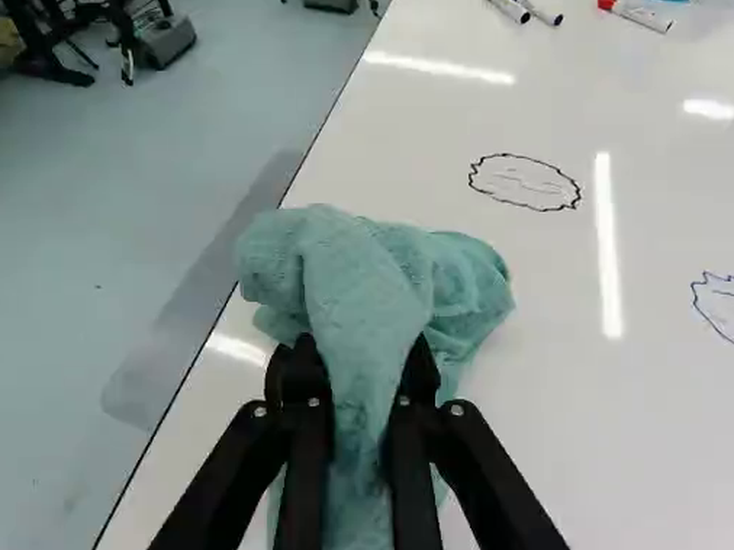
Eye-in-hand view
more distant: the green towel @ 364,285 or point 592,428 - Point 592,428.
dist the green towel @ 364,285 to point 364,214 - 17.3 centimeters.
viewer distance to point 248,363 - 23.5 centimeters.
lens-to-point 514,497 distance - 9.9 centimeters.
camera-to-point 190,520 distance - 9.1 centimeters.
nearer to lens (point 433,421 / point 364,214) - Point 433,421.
